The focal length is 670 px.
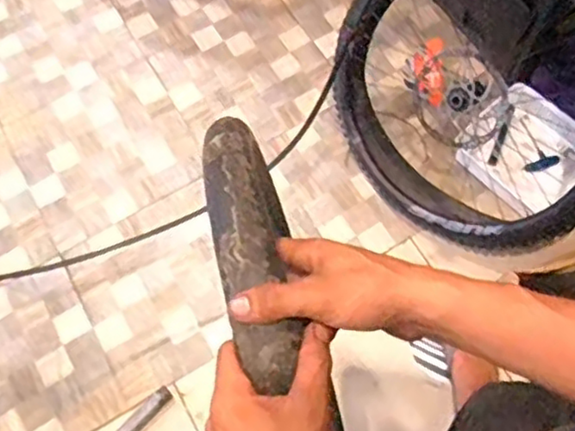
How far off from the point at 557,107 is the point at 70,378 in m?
1.221

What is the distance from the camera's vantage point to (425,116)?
4.455 feet

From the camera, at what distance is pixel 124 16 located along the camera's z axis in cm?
185.3

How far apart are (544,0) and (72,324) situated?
1.206m

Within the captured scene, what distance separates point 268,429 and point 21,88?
1.580 m

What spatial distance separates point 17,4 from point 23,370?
1002 millimetres

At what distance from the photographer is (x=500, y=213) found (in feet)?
4.760

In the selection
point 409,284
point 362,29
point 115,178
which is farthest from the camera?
point 115,178

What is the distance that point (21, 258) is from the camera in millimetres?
1588

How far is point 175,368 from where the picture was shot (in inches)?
58.12

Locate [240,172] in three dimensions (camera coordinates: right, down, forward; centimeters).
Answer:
(-3.5, -3.5, 53.5)

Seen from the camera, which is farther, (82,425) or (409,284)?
(82,425)

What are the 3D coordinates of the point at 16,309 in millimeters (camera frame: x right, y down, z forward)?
(-586, 201, 1564)

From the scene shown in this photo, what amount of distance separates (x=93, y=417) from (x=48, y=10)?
1.093 metres

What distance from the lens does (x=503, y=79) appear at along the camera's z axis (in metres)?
1.564

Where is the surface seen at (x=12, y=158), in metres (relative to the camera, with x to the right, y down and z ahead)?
(-0.665, -0.147, 1.713)

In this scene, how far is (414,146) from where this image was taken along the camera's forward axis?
1586 mm

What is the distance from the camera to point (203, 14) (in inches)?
71.48

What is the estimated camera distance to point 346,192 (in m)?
1.596

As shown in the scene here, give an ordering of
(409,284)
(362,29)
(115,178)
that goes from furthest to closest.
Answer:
(115,178) > (362,29) > (409,284)

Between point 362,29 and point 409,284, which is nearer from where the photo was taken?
point 409,284

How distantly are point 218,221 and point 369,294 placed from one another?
0.129 m

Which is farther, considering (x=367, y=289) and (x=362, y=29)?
(x=362, y=29)
